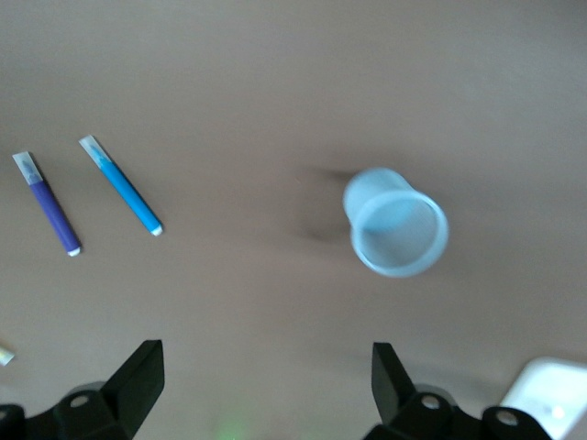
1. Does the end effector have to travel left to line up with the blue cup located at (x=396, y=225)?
no
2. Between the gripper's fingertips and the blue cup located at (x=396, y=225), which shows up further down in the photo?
the gripper's fingertips
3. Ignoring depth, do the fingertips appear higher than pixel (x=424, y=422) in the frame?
yes
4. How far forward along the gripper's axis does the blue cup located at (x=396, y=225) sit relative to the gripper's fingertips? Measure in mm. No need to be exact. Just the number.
276
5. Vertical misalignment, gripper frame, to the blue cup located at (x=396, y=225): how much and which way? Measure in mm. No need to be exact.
22 up
